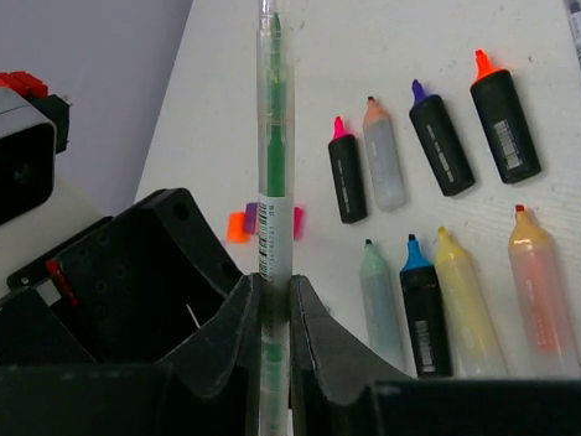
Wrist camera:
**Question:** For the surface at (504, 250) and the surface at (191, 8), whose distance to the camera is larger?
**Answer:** The farther one is the surface at (191, 8).

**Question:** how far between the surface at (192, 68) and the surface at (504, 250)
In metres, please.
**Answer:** Looks like 0.542 metres.

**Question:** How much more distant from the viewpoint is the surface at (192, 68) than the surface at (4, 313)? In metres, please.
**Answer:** That's about 0.561 metres.

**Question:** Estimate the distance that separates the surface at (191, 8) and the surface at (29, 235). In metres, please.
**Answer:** They're about 0.677 metres apart.

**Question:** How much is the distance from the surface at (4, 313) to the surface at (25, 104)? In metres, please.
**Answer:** I get 0.068 metres.

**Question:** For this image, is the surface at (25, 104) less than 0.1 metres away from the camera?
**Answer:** No.

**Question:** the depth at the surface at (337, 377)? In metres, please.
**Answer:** Estimated at 0.075 metres.

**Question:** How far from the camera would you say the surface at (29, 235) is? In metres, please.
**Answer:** I'd estimate 0.177 metres.

